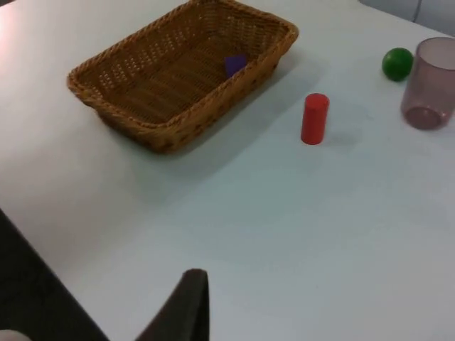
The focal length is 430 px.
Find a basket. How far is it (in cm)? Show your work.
Location: (143, 81)
Endpoints: (106, 123), (269, 12)
Size in the image = √((269 - 106)² + (123 - 12)²) = 197 px
Actual size ≈ 29.0 cm
Depth = focal length × actual size / size in the image = 430 × 29.0 / 197 = 63.3 cm
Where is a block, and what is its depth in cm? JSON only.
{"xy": [234, 64], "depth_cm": 62.0}
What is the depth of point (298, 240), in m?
0.459
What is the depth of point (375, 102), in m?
0.601
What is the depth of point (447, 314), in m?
0.399
